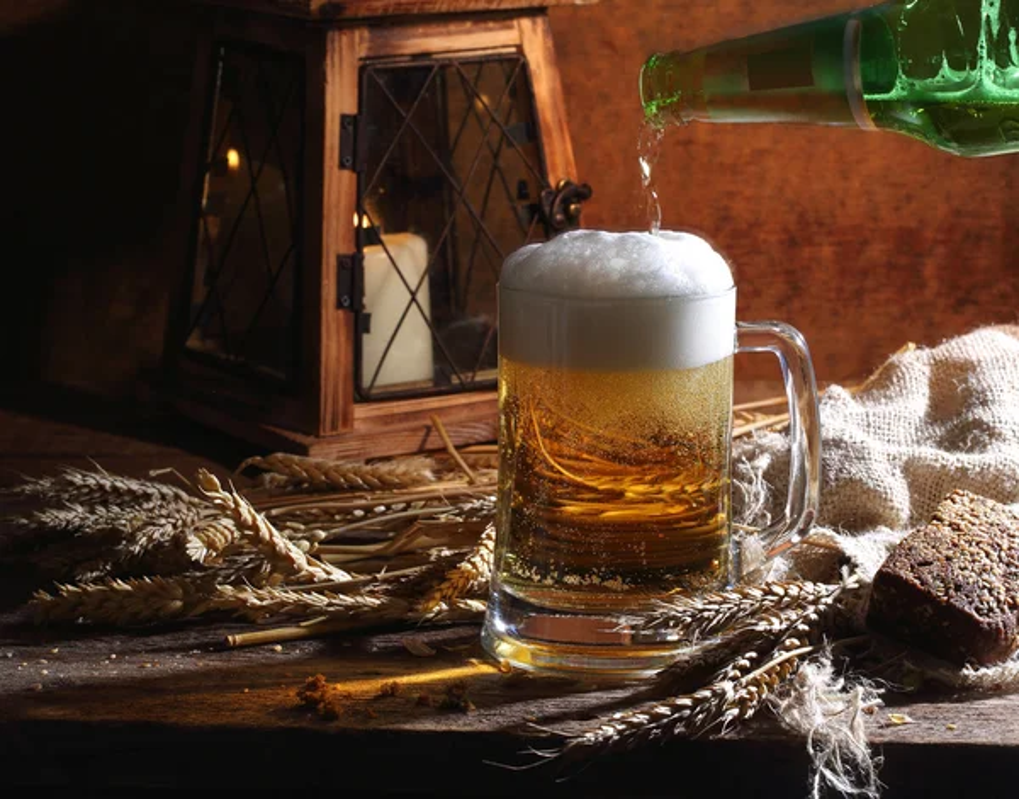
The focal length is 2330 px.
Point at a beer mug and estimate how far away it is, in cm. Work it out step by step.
Pixel: (625, 446)
Opposite edges: (591, 670), (656, 235)
Size in the image = sqrt((656 - 591)^2 + (670 - 235)^2) = 440 px
Physical size: about 15.9 cm
Distance = focal length * physical size / size in the image = 2330 * 15.9 / 440 = 84.2 cm
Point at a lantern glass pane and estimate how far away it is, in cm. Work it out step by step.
Pixel: (440, 218)
Opposite edges: (420, 391), (464, 58)
Size in the image = sqrt((464 - 420)^2 + (391 - 58)^2) = 336 px
Physical size: about 16.4 cm
Distance = focal length * physical size / size in the image = 2330 * 16.4 / 336 = 113.7 cm
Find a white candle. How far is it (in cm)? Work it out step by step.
Pixel: (393, 310)
Opposite edges: (393, 386), (398, 233)
Size in the image = sqrt((398 - 393)^2 + (386 - 233)^2) = 153 px
Physical size: about 7.4 cm
Distance = focal length * physical size / size in the image = 2330 * 7.4 / 153 = 112.7 cm
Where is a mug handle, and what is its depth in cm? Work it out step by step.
Pixel: (800, 434)
Opposite edges: (780, 322), (793, 543)
Size in the image = sqrt((793 - 780)^2 + (543 - 322)^2) = 221 px
Physical size: about 8.6 cm
Distance = focal length * physical size / size in the image = 2330 * 8.6 / 221 = 90.7 cm
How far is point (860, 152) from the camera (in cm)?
132.2
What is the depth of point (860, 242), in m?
1.335
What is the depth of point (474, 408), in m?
1.159
